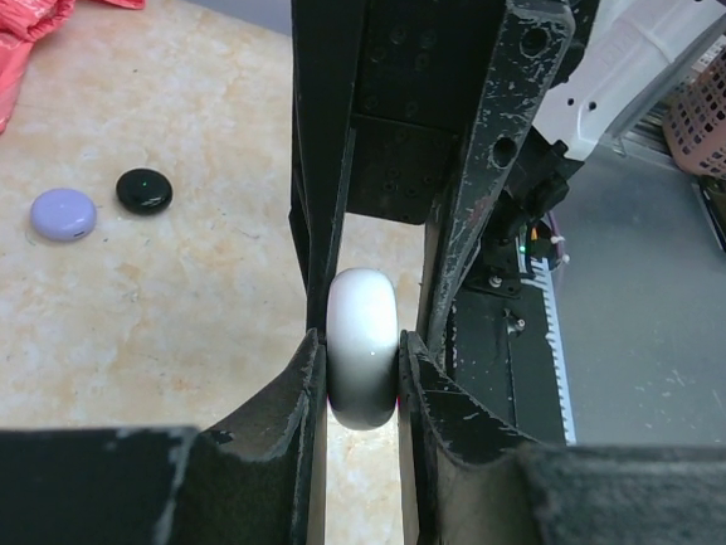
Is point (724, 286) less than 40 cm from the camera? No.
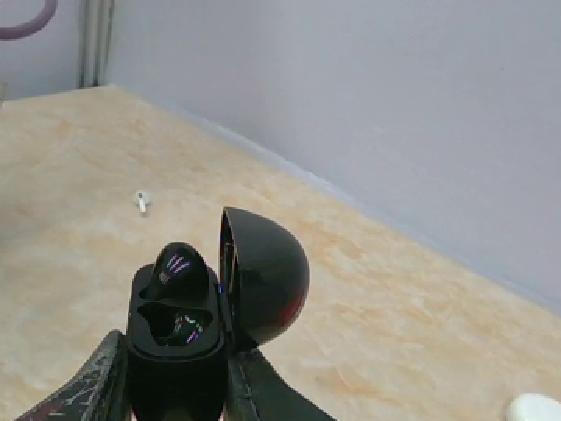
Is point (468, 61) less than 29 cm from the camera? No.
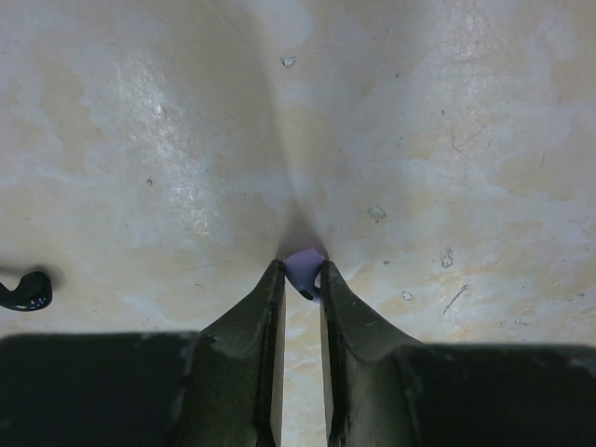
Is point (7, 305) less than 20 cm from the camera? Yes.
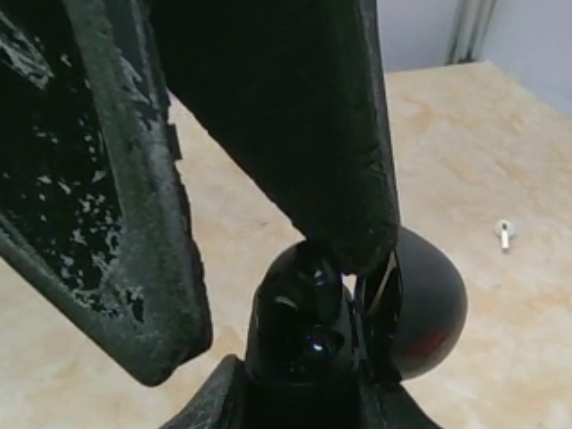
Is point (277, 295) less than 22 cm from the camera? Yes.
